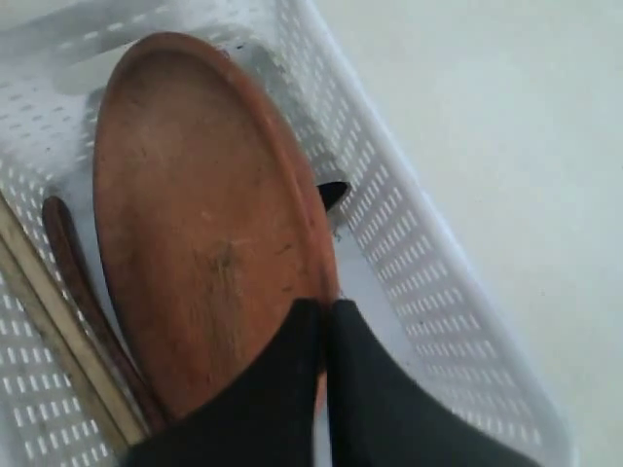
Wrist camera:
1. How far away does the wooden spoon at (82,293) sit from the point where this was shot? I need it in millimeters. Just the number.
219
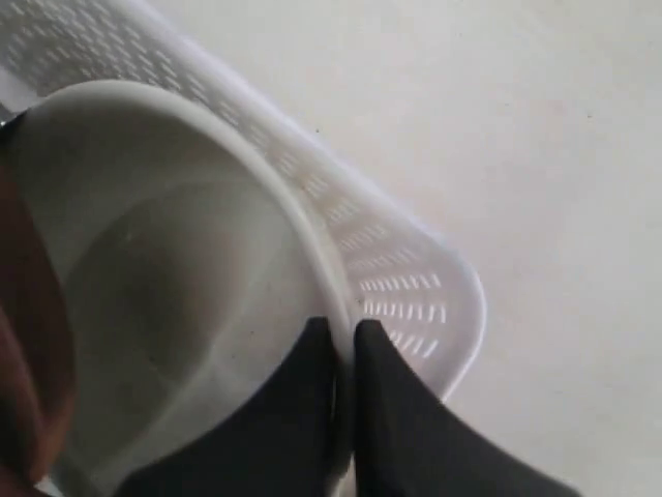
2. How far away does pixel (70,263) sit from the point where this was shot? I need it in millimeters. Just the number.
166
